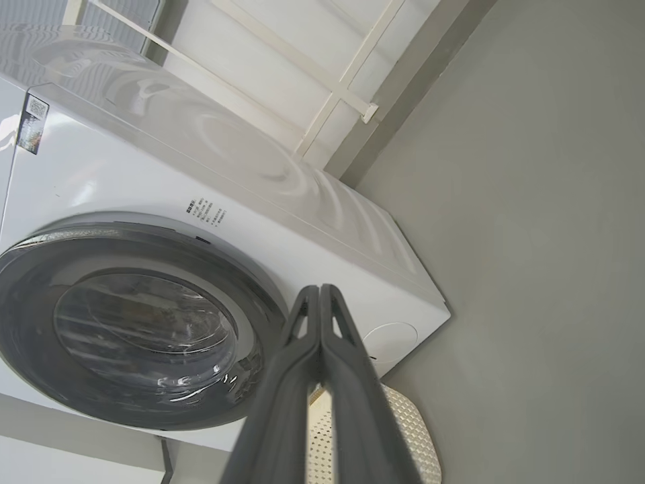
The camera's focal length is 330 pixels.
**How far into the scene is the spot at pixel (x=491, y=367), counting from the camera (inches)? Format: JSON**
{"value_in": 20.1}

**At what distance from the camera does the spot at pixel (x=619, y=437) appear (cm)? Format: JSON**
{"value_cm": 35.1}

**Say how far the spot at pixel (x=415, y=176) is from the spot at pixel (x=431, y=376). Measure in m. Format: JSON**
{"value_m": 0.538}

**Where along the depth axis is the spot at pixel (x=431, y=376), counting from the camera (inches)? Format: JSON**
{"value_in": 23.4}

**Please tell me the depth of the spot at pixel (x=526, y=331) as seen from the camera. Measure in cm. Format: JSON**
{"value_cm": 49.1}

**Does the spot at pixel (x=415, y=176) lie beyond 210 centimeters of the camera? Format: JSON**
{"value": false}

